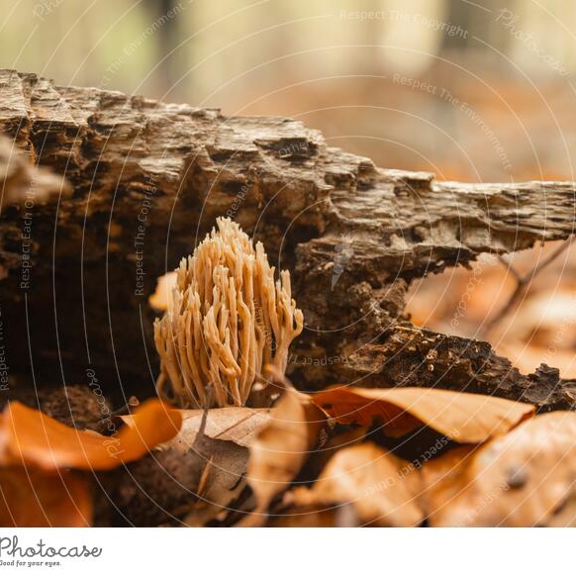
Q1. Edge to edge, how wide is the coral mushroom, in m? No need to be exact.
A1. 0.04 m or so.

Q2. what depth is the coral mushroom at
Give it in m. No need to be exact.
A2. Somewhere near 0.23 m.

